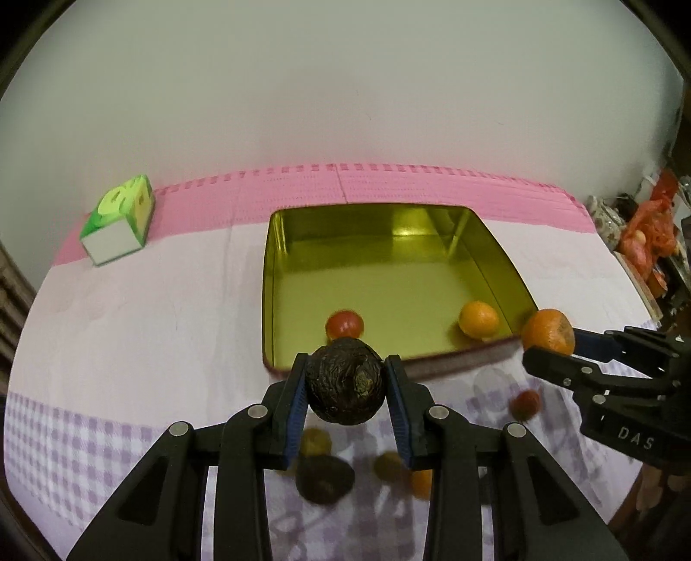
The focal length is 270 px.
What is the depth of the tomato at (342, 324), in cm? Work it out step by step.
Actual size: about 3.1 cm
Endpoints: (325, 326), (363, 322)
Size in the image = sqrt((363 - 325)^2 + (326 - 322)^2) = 38 px
Depth = focal length * actual size / size in the image = 270 * 3.1 / 38 = 22.0 cm
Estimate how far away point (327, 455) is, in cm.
14.9
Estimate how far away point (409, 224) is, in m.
0.304
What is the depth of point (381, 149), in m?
0.421
